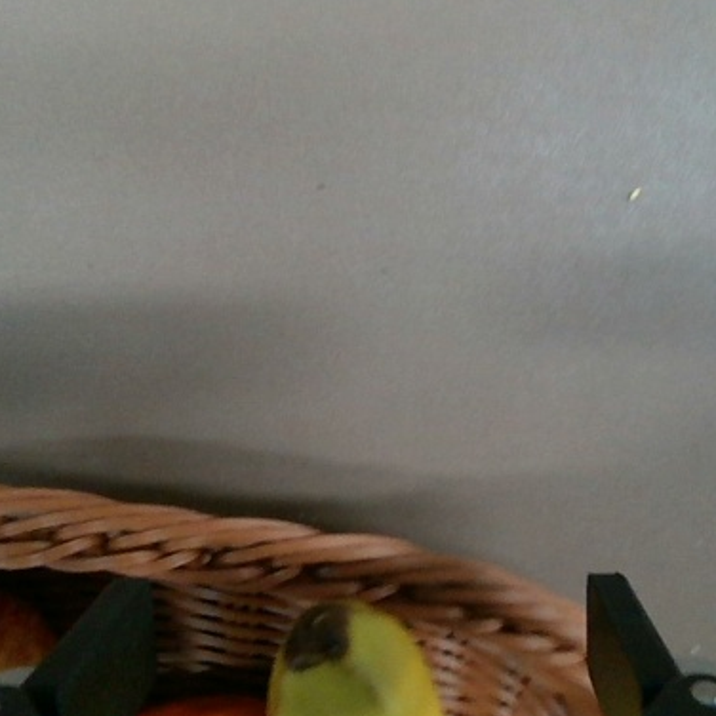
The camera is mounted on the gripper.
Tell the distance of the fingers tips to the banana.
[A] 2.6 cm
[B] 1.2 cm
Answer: [A] 2.6 cm
